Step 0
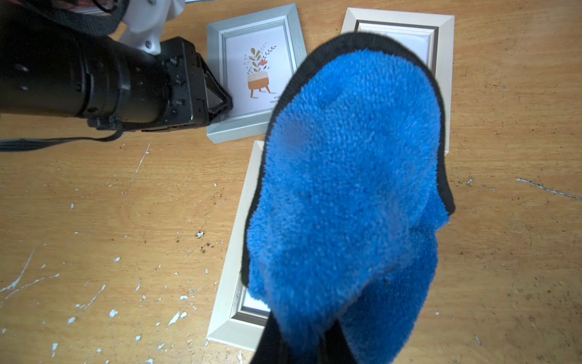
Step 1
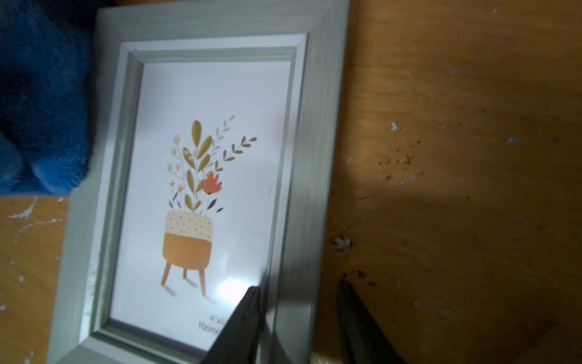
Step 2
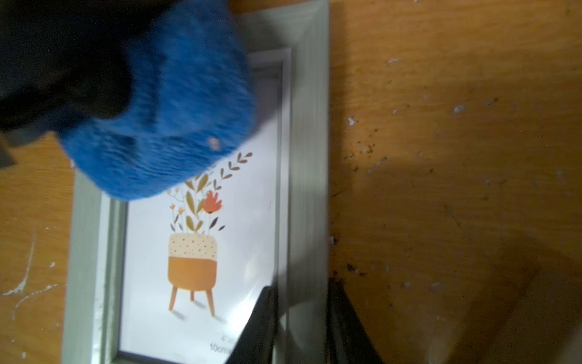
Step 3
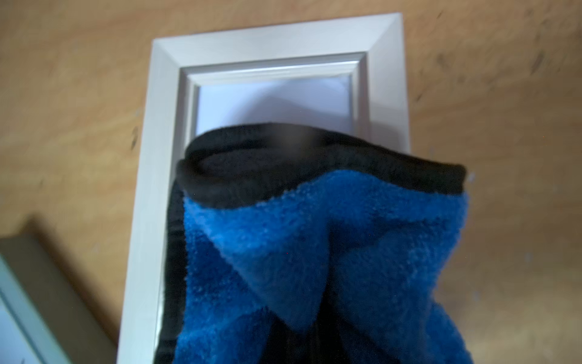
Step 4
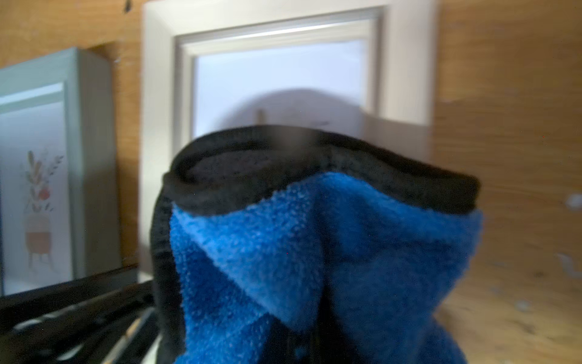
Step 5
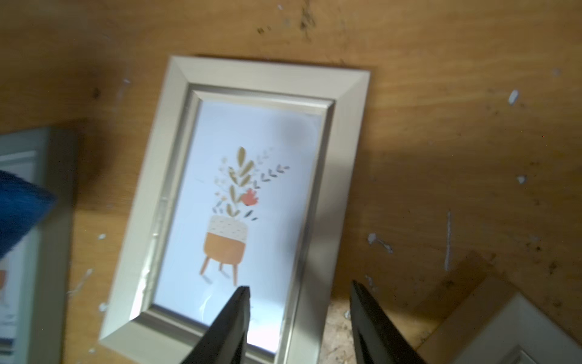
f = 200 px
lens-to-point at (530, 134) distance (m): 0.113
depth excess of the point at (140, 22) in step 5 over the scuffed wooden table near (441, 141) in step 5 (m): 0.065
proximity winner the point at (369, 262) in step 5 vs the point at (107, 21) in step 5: point at (369, 262) in step 5
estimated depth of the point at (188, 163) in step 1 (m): 0.110
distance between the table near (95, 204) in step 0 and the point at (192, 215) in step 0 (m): 0.141
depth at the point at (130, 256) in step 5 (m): 0.151
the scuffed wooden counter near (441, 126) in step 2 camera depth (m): 0.092
